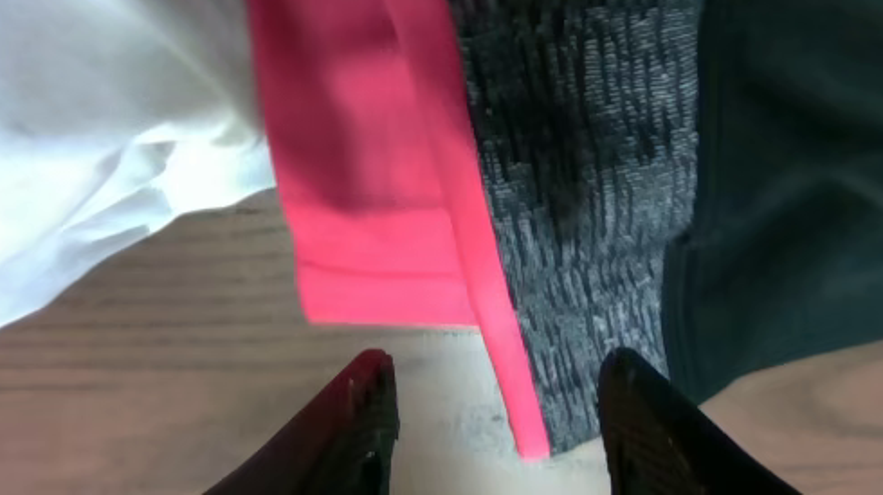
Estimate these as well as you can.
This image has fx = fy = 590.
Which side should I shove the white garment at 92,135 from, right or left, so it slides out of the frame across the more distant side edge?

left

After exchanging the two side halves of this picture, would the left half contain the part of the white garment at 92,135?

no

